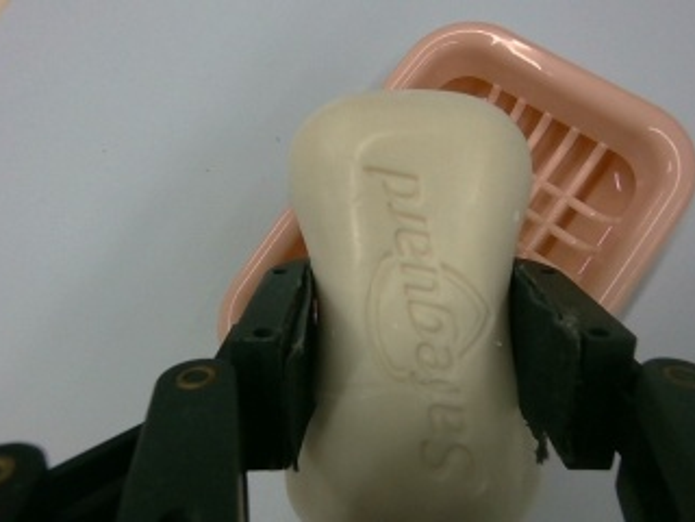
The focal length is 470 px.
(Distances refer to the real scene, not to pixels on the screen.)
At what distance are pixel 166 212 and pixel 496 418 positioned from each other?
0.480 ft

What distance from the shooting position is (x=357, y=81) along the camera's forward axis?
17.4 cm

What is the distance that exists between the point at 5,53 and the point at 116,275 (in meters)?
0.125

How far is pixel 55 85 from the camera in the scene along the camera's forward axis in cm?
20.9

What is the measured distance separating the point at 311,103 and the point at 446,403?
13.1 centimetres

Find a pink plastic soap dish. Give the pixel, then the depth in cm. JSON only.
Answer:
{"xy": [648, 140], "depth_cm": 11.5}

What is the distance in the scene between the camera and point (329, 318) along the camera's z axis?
0.289ft

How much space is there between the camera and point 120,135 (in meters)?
0.195

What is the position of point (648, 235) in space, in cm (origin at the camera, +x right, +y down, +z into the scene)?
(7.3, -0.6, 11.0)

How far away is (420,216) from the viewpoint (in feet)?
0.279

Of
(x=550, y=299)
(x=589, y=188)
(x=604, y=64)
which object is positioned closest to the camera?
(x=550, y=299)

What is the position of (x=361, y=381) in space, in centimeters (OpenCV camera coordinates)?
(0.3, 2.1, 8.2)

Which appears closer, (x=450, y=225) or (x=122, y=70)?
(x=450, y=225)

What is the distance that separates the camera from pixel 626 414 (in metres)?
0.067

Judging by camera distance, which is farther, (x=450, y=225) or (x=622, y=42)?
(x=622, y=42)

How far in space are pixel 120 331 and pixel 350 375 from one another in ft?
0.415

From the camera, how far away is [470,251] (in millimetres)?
84

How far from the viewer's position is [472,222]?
0.085m
